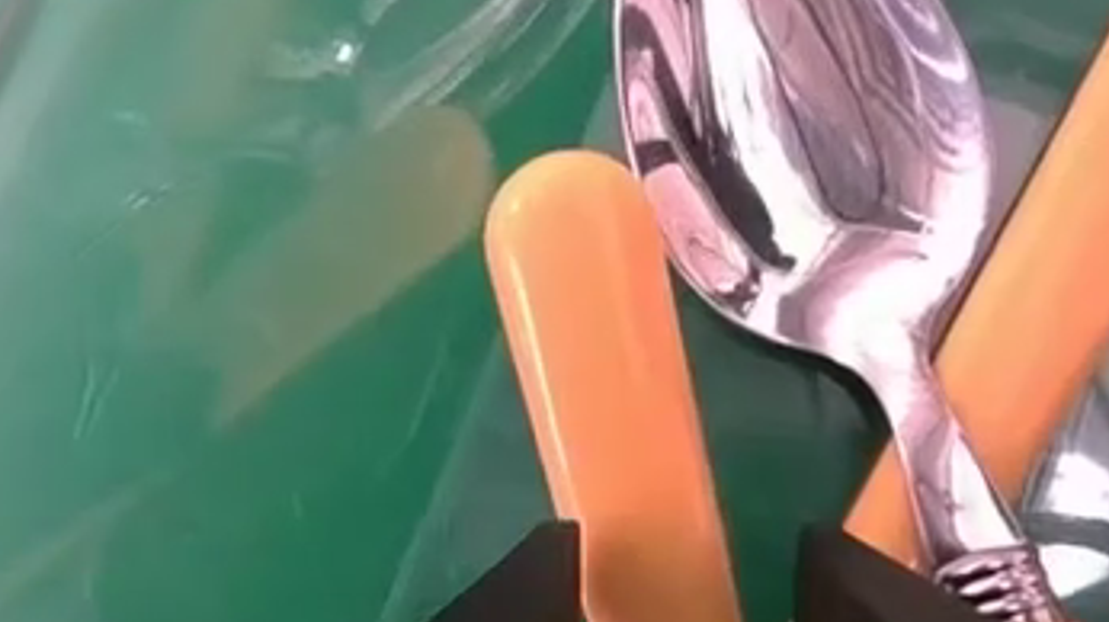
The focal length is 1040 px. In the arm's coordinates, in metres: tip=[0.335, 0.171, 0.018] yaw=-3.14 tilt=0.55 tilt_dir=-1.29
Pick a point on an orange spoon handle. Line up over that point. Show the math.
Orange spoon handle: at (620, 440)
Where the gripper would land: (696, 566)
Offset right in the image ≈ -0.008 m
Offset up in the image ≈ 0.014 m
Image right, in the arm's axes = (cos(yaw), sin(yaw)) = (cos(-3.14), sin(-3.14)) = (-1.000, -0.002)
Image up, in the arm's axes = (-sin(yaw), cos(yaw)) = (0.002, -1.000)
Move = offset right * image right + offset up * image up = -0.008 * (-1.000, -0.002) + 0.014 * (0.002, -1.000) = (0.008, -0.014) m
Target = tip + move = (0.335, 0.171) + (0.008, -0.014) = (0.343, 0.157) m
Length of the move = sqrt(0.008^2 + (-0.014)^2) = 0.016 m
Lined up before the move (within 0.02 m)? 0.016 < 0.02, so yes
